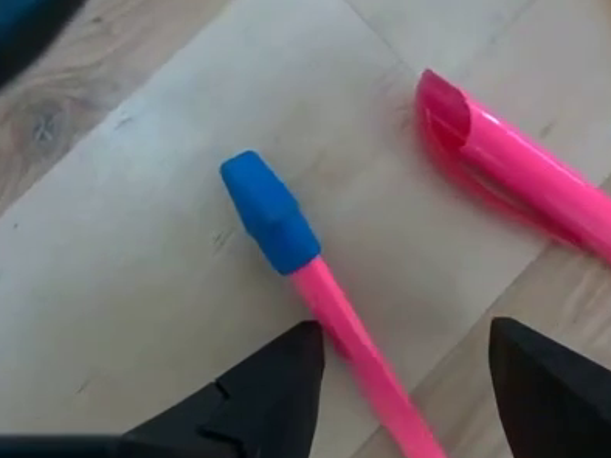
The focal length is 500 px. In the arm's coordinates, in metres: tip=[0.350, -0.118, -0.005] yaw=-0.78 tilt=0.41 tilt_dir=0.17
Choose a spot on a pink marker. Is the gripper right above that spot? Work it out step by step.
Pink marker: at (607, 227)
Spot straight below the gripper: (401, 340)
Gap right in the image ~ 0.046 m
Gap up in the image ~ 0.026 m
Image right, in the arm's axes = (cos(yaw), sin(yaw)) = (cos(-0.78), sin(-0.78)) = (0.711, -0.703)
Image up, in the arm's axes = (-sin(yaw), cos(yaw)) = (0.703, 0.711)
Move = gap right * image right + gap up * image up = 0.046 * (0.711, -0.703) + 0.026 * (0.703, 0.711) = (0.051, -0.014) m
New position = tip + move = (0.350, -0.118) + (0.051, -0.014) = (0.401, -0.132) m
Distance to move = sqrt(0.051**2 + (-0.014)**2) = 0.053 m
Lined up (within 0.02 m)? 0.053 >= 0.02, so no
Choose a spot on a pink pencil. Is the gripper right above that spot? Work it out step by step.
Pink pencil: at (327, 306)
Spot straight below the gripper: (401, 340)
Gap right in the image ~ -0.018 m
Gap up in the image ~ 0.009 m
Image right, in the arm's axes = (cos(yaw), sin(yaw)) = (cos(-0.78), sin(-0.78)) = (0.711, -0.703)
Image up, in the arm's axes = (-sin(yaw), cos(yaw)) = (0.703, 0.711)
Move = gap right * image right + gap up * image up = -0.018 * (0.711, -0.703) + 0.009 * (0.703, 0.711) = (-0.006, 0.019) m
New position = tip + move = (0.350, -0.118) + (-0.006, 0.019) = (0.344, -0.099) m
Distance to move = sqrt((-0.006)**2 + 0.019**2) = 0.01992 m
Lined up (within 0.02 m)? 0.01992 < 0.02, so yes
